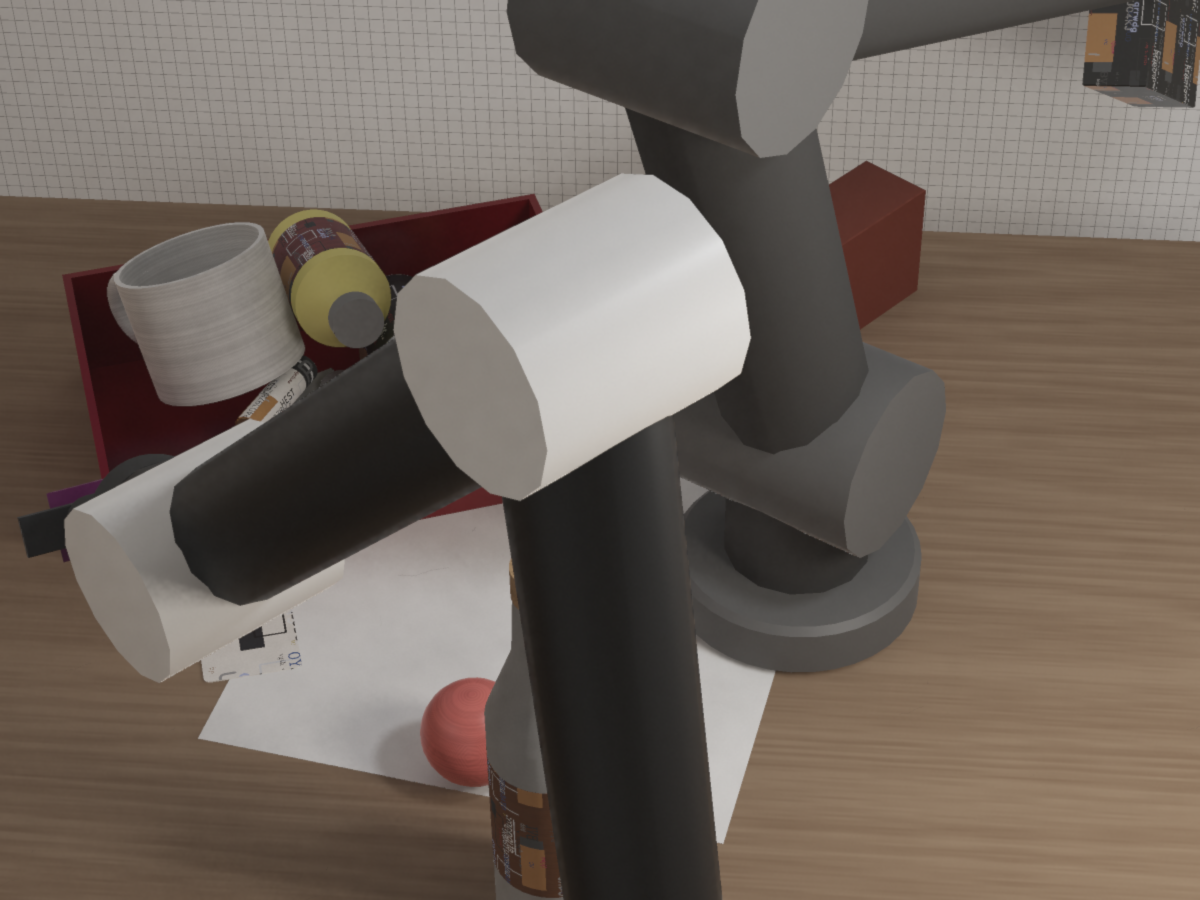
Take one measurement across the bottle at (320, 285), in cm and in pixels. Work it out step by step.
True size: about 5.4 cm
Edge pixels: (291, 307), (367, 253)
Size in the image = sqrt((367 - 291)^2 + (307 - 253)^2) = 93 px
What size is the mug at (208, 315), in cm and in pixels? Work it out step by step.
True size: about 9.1 cm
Edge pixels: (135, 341), (283, 289)
Size in the image = sqrt((283 - 135)^2 + (341 - 289)^2) = 157 px
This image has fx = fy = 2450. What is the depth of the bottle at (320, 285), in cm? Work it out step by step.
Distance = focal length * true size / size in the image = 2450 * 5.4 / 93 = 142.3 cm
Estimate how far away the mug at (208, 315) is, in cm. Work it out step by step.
Distance = focal length * true size / size in the image = 2450 * 9.1 / 157 = 142.0 cm
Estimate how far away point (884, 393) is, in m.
1.249
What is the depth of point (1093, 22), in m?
1.495
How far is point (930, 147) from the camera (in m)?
1.838
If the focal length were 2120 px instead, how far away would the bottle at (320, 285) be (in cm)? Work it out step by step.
Distance = focal length * true size / size in the image = 2120 * 5.4 / 93 = 123.1 cm
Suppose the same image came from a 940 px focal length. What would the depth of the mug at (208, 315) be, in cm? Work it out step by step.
Distance = focal length * true size / size in the image = 940 * 9.1 / 157 = 54.5 cm
